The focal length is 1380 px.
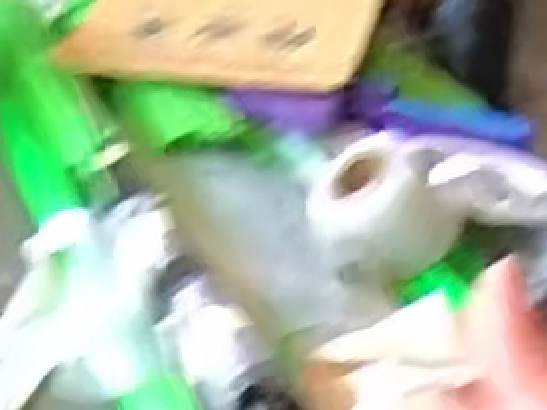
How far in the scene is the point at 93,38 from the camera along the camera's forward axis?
889mm

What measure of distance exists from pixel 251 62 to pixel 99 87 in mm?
96

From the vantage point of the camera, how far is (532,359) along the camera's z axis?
0.24 meters

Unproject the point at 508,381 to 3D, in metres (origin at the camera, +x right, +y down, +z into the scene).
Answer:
(0.042, 0.031, 0.246)

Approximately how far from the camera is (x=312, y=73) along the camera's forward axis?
848mm

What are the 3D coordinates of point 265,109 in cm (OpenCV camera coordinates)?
(-0.5, -5.6, 82.1)

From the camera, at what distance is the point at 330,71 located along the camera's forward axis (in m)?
0.85

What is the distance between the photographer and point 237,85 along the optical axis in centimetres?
83.4

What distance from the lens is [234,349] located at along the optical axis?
493 mm

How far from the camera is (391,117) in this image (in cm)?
85.7

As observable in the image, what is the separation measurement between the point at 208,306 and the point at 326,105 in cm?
32.2

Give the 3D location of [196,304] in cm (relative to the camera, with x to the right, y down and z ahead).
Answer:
(-3.0, 3.9, 54.3)

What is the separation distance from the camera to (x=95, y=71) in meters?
0.86

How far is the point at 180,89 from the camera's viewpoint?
825 mm
